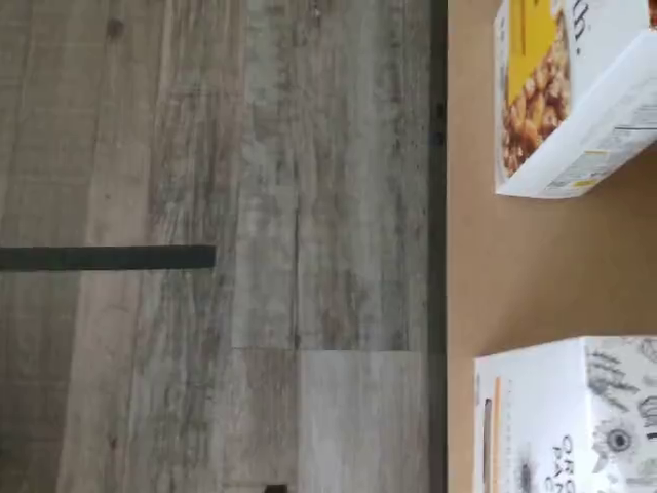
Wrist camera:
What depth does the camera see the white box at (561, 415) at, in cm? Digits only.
23.7
